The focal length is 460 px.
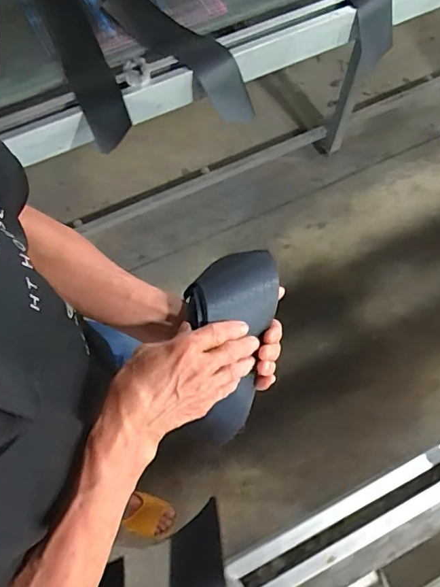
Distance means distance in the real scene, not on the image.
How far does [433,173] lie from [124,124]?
1.169 m

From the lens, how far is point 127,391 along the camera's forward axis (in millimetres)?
370

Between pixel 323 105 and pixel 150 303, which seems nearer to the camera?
pixel 150 303

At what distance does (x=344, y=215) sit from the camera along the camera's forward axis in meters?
1.486

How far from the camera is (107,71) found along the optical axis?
799 millimetres

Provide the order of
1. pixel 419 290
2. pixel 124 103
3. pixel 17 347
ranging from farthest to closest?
pixel 419 290
pixel 124 103
pixel 17 347

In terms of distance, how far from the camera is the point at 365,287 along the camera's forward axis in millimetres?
1411

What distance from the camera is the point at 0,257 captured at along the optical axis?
289 mm

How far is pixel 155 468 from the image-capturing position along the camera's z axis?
1208 mm

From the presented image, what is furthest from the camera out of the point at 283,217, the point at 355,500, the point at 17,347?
the point at 283,217

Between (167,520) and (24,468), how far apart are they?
0.971 m

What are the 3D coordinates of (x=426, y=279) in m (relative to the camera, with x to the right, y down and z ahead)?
(0.605, -0.040, 1.360)

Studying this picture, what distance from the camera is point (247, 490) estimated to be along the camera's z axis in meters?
1.201

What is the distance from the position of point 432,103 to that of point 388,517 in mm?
1419

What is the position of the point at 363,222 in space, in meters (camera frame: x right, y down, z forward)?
(0.455, -0.224, 1.471)

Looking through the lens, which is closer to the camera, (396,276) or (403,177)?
(396,276)

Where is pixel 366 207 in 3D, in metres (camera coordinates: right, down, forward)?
(0.468, -0.276, 1.484)

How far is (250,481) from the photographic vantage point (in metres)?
1.213

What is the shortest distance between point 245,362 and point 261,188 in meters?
1.146

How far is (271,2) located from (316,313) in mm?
866

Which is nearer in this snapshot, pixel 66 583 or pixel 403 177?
pixel 66 583

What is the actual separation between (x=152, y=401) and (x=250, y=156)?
4.090ft

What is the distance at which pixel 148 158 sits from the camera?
1644 millimetres
